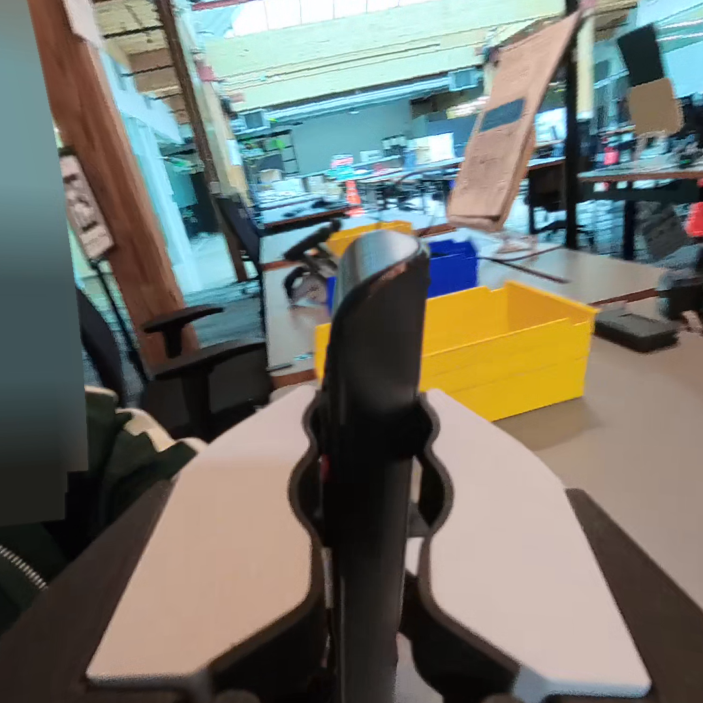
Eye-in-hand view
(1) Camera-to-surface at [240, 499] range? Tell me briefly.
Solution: 89 mm from the camera.
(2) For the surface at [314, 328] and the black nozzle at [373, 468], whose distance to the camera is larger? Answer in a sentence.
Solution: The surface at [314, 328] is further.
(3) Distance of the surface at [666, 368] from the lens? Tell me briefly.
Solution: About 619 mm.
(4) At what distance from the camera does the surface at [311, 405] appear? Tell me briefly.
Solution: About 119 mm from the camera.
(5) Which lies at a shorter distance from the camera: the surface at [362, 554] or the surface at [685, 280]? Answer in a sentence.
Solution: That's the surface at [362, 554].
